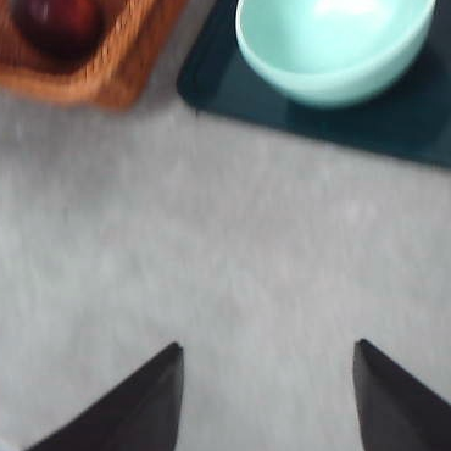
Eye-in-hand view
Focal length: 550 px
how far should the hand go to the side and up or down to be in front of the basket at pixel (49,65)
left: 185 mm, then up: 31 mm
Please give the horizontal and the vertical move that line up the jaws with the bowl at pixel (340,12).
right: 51 mm, then up: 73 mm
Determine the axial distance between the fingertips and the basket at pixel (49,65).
388 mm
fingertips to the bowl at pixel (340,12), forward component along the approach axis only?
303 mm
